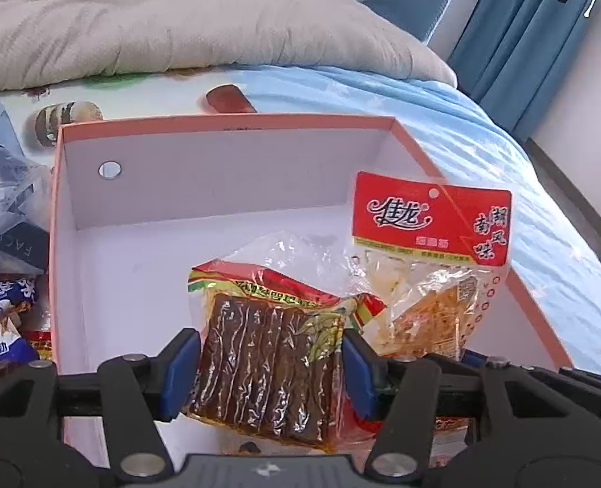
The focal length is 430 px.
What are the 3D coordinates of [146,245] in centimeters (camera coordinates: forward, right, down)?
(36.0, -13.5, 0.1)

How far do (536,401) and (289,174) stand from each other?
33.8 centimetres

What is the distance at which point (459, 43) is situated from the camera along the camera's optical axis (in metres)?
2.00

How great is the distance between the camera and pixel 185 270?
35.5cm

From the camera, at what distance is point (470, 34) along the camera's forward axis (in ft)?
6.35

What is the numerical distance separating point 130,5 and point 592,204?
2118mm

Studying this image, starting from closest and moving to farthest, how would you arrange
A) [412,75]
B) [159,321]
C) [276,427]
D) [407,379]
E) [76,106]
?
1. [407,379]
2. [276,427]
3. [159,321]
4. [76,106]
5. [412,75]

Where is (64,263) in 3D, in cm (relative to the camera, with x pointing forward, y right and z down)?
(23.5, -14.6, 1.3)

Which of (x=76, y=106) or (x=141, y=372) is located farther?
(x=76, y=106)

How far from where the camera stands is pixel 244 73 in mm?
590

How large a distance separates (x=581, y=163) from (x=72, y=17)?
7.098 ft

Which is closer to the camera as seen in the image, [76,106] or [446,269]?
[446,269]

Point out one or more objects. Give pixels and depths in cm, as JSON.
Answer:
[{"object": "open pink cardboard box", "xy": [466, 163], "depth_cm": 60.8}]

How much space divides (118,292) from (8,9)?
46.1cm

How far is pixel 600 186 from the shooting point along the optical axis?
1.70 metres

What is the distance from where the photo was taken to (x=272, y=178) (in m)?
0.39

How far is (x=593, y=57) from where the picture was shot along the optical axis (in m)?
1.53

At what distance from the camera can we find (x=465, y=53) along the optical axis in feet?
6.60
